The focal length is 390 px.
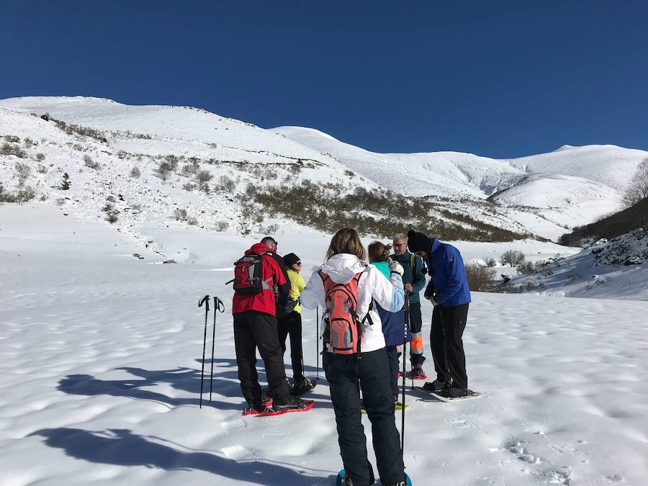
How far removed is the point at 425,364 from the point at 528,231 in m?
56.6

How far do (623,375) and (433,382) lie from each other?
248 centimetres

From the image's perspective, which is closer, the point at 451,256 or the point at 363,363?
the point at 363,363

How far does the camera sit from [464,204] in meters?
62.2

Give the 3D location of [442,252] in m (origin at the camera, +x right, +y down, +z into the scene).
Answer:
(1.42, 0.11, 4.66)

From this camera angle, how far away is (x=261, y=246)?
4426 millimetres

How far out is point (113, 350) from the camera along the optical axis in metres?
7.48

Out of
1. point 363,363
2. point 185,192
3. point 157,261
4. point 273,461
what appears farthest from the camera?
point 185,192

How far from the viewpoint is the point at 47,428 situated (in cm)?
425

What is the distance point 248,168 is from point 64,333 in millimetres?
40437

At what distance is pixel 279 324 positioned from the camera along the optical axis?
514 cm

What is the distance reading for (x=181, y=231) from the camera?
2830 centimetres

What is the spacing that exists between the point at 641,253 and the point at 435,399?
1919 centimetres

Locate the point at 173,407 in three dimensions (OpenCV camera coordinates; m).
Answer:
(-1.86, 2.03, 4.79)

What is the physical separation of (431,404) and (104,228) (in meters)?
28.3

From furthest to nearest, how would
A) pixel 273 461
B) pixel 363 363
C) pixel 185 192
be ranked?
pixel 185 192, pixel 273 461, pixel 363 363

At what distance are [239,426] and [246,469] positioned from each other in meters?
0.83

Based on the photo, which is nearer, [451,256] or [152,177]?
[451,256]

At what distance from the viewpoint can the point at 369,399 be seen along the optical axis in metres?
2.93

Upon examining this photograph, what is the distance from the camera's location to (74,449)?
3.81m

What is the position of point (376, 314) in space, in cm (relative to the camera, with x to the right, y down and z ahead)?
(41, 57, 308)

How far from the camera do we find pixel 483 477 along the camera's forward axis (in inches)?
123

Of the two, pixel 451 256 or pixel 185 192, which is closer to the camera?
pixel 451 256
